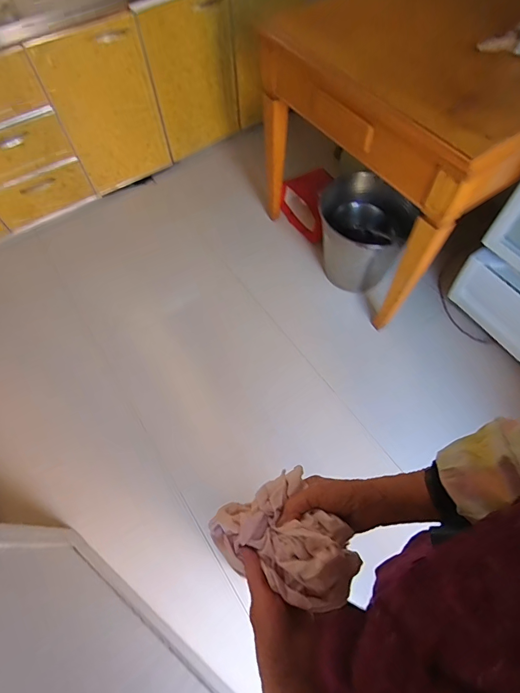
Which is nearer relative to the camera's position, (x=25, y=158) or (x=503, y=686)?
(x=503, y=686)

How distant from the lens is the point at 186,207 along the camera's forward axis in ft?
6.829

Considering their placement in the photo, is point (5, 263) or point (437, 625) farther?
point (5, 263)

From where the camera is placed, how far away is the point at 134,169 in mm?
1921

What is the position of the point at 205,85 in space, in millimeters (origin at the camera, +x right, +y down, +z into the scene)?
(-267, -1290, 1836)

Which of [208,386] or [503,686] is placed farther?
[208,386]

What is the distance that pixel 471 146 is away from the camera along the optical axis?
31.89 inches

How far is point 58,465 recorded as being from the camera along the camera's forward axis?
1.284m

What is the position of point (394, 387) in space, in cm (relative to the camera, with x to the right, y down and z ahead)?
(63.5, 19.4, 175.8)

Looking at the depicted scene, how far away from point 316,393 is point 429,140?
827 mm

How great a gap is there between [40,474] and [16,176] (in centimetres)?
123.8

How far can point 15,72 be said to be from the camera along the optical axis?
53.08 inches

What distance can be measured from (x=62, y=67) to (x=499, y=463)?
74.06 inches

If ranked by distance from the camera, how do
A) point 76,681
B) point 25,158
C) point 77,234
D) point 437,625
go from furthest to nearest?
point 77,234, point 25,158, point 76,681, point 437,625

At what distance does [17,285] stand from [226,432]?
1.337 metres

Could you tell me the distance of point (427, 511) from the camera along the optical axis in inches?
14.65

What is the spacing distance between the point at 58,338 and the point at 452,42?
1.648m

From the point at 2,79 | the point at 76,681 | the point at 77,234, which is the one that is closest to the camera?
the point at 76,681

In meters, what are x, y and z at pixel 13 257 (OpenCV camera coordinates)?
(-1.181, -0.427, 1.786)

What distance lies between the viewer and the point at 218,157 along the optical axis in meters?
1.918

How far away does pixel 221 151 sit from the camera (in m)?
1.888

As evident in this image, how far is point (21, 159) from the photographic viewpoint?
60.87 inches

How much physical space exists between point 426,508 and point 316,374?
99.1cm
